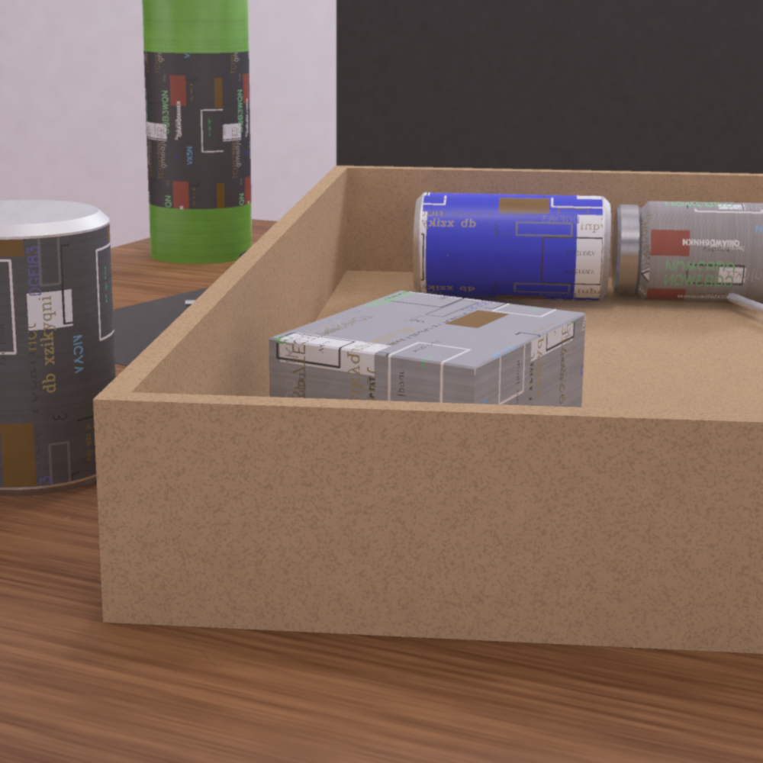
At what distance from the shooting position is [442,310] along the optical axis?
2.235 ft

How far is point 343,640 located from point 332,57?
3586 mm

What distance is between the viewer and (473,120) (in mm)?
1445

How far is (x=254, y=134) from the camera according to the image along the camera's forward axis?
3.97m

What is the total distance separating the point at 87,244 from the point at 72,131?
136.66 inches

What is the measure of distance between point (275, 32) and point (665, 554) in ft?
11.80

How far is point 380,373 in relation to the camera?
0.60 meters

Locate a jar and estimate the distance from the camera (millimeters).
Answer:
[688,251], 923 millimeters

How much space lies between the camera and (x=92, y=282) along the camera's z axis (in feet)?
1.96

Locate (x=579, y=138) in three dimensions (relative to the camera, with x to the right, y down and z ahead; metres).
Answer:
(0.186, -0.228, 1.405)

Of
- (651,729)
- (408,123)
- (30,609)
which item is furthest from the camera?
(408,123)

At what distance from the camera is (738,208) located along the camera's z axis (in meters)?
0.93

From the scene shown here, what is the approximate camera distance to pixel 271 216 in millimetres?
4033

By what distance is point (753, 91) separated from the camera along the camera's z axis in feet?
4.36

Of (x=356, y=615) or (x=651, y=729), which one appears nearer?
(x=651, y=729)

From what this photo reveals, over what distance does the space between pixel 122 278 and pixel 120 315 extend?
121 mm

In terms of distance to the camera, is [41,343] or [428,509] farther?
[41,343]

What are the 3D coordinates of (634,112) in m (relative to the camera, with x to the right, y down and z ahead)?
(0.233, -0.248, 1.378)
